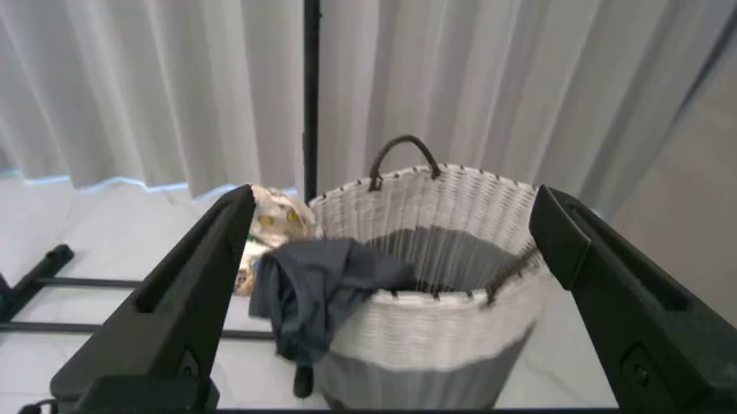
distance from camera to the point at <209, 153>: 1.309 meters
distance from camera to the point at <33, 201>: 1.195 meters
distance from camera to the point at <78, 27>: 1.091 meters
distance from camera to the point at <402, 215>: 0.730 meters
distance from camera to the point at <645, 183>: 1.114 meters
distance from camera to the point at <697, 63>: 1.094 meters
